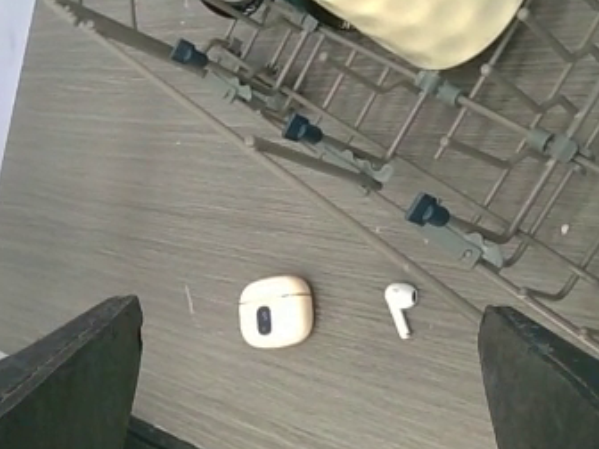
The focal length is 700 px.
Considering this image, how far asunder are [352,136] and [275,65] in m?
0.07

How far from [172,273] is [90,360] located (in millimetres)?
420

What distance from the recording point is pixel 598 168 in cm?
31.5

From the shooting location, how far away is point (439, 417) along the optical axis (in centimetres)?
38.2

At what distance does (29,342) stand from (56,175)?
0.16 m

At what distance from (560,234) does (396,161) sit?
11.1cm

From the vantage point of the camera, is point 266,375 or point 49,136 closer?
point 266,375

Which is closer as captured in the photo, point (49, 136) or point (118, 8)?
point (118, 8)

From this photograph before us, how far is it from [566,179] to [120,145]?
0.38 m

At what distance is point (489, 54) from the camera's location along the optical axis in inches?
15.06

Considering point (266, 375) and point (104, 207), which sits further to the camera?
point (104, 207)

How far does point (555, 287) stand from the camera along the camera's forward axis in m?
0.35

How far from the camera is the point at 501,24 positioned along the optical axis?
1.092 feet

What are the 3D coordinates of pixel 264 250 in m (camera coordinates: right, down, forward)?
(-0.023, 0.018, 0.480)

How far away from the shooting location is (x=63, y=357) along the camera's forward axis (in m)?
0.11

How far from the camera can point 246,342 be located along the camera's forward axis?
479 mm

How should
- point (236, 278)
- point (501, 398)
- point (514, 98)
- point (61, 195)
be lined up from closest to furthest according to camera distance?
point (501, 398) < point (514, 98) < point (236, 278) < point (61, 195)

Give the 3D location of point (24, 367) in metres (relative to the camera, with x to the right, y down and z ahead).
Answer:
(-0.042, 0.022, 0.106)

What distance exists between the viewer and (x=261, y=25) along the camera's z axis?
0.43 meters

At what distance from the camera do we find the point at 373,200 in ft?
1.41

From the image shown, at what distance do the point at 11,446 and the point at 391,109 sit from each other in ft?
1.18

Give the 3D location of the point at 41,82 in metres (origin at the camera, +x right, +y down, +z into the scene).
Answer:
(-0.253, -0.139, 0.696)

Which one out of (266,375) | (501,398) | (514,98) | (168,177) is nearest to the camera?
(501,398)
